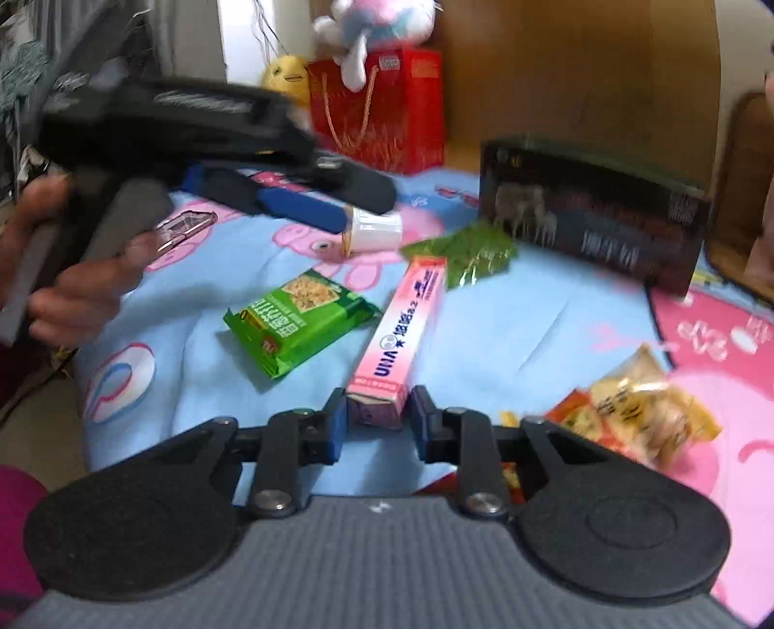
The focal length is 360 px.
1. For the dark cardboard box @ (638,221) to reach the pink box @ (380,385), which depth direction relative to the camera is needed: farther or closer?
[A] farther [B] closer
[B] closer
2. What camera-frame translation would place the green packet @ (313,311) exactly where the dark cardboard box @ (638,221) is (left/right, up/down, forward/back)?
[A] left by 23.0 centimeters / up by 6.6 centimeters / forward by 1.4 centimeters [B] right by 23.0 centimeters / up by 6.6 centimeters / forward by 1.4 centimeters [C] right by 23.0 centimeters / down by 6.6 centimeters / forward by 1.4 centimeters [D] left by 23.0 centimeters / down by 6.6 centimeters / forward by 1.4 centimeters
[B] right by 23.0 centimeters / up by 6.6 centimeters / forward by 1.4 centimeters
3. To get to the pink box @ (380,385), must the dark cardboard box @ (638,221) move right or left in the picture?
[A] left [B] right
[A] left
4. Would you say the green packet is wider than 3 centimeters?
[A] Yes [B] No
[A] Yes
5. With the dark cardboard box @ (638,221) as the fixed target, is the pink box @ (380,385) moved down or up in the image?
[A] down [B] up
[B] up
